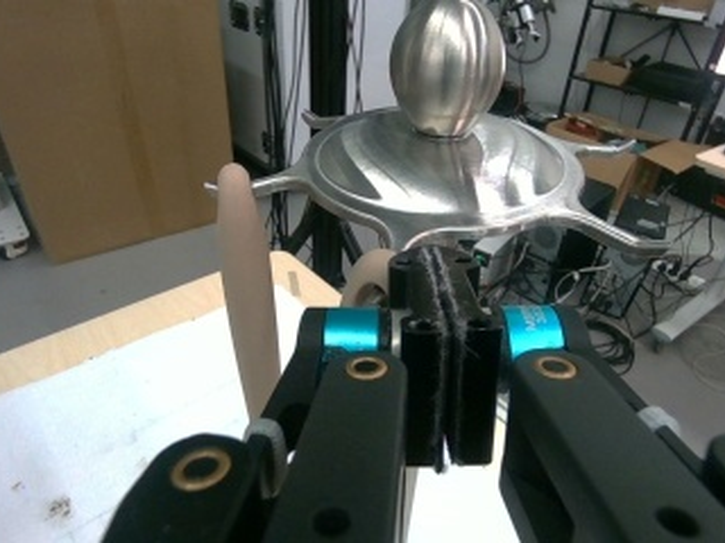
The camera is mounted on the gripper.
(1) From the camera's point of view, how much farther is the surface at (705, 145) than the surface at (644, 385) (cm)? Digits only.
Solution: 88
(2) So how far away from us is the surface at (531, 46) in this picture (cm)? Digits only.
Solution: 300
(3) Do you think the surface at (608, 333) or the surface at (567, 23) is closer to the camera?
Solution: surface at (608, 333)
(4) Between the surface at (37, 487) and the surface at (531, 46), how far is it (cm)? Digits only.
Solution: 328
